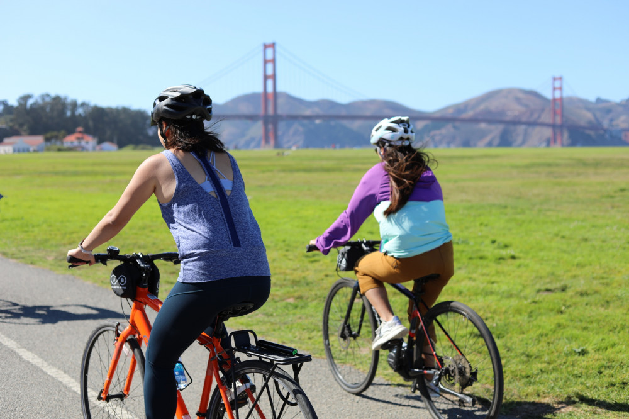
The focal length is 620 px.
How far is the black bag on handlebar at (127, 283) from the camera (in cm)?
254.1
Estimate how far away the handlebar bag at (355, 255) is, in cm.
367.0
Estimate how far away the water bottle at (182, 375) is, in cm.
245.9
